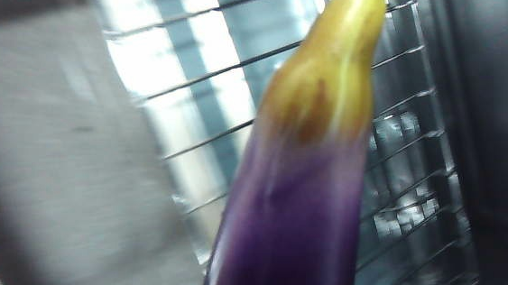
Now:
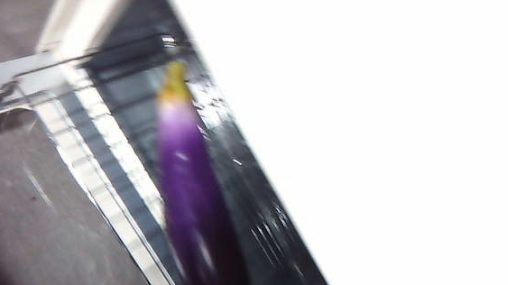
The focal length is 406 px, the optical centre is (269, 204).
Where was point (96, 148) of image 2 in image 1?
[184, 62]
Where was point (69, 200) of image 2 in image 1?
[135, 138]
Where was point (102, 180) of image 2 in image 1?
[185, 115]
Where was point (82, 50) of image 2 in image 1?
out of view
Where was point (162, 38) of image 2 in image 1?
out of view
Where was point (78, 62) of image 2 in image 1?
out of view
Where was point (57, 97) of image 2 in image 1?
out of view
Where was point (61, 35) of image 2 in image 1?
out of view
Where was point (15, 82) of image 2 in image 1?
out of view
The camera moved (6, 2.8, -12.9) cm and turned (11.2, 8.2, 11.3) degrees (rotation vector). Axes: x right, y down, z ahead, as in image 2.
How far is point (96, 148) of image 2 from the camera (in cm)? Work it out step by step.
In image 1: (184, 62)
Lens distortion: small
Corrected for the turn = (184, 62) rotated by (-11.2, -8.2, -11.3) degrees = (108, 166)
Shift in y = 166 − 148 = 18 px
Pixels from centre = 166 − 204 = -38 px
Depth = (focal length × move down − pixels from centre × move ahead) ÷ shift = (406 × 2.8 − (-38) × (-12.9)) ÷ 18 = (1136.8 − 490.2) ÷ 18 = 646.6 ÷ 18 = 35.9 cm
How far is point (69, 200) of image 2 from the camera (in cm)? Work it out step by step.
In image 1: (135, 138)
Lens distortion: small
Corrected for the turn = (135, 138) rotated by (-11.2, -8.2, -11.3) degrees = (65, 251)
Shift in y = 251 − 200 = 51 px
Pixels from centre = 251 − 204 = 47 px
Depth = (focal length × move down − pixels from centre × move ahead) ÷ shift = (406 × 2.8 − 47 × (-12.9)) ÷ 51 = (1136.8 − (-606.3)) ÷ 51 = 1743.1 ÷ 51 = 34.2 cm
